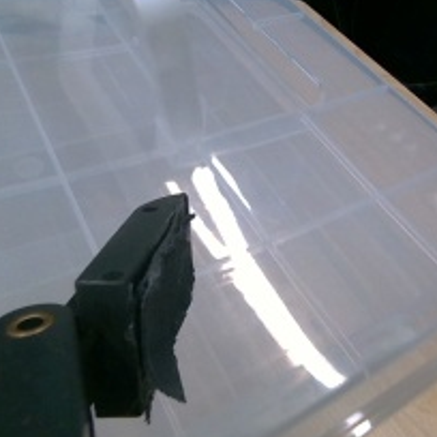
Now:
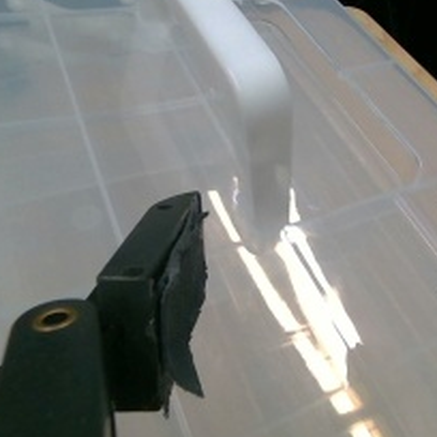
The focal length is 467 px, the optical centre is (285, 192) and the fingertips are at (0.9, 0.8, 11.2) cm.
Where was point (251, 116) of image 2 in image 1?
[150, 25]
